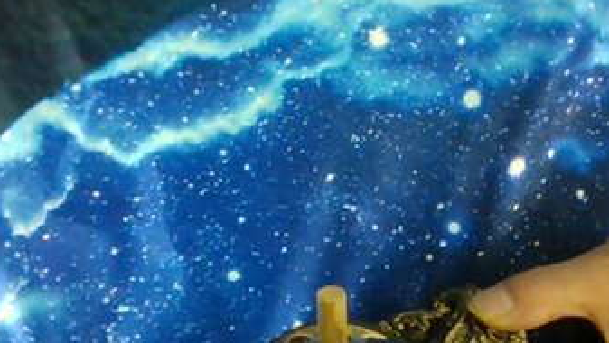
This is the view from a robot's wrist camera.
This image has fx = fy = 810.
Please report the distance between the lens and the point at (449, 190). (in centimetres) 36.4 centimetres
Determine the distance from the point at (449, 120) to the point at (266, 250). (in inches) 3.9 inches
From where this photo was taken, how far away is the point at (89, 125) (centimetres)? 33.8 centimetres
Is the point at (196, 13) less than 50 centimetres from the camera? Yes
